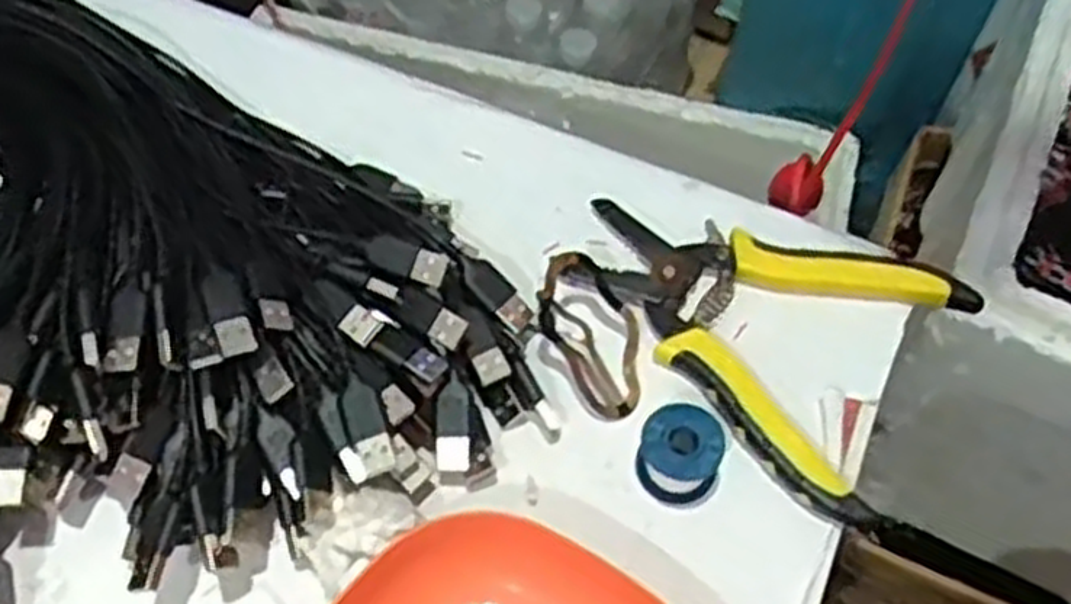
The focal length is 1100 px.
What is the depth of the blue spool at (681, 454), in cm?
41.1
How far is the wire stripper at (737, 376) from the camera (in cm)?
44.6
